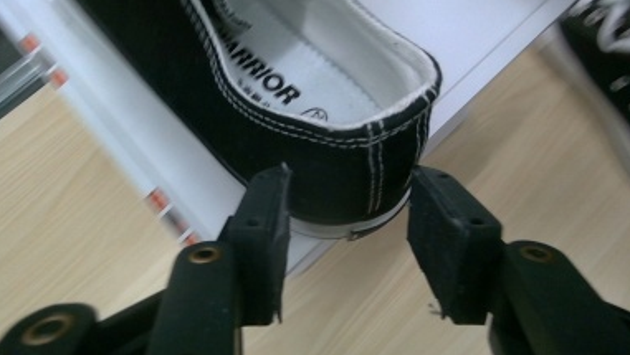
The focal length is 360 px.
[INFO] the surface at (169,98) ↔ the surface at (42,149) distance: 11 inches.
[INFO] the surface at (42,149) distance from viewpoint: 14 inches.
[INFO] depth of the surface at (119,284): 12 inches.
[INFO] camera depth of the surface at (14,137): 14 inches.
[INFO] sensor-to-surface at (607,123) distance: 13 inches.
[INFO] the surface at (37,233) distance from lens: 13 inches.
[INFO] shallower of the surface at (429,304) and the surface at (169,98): The surface at (169,98).
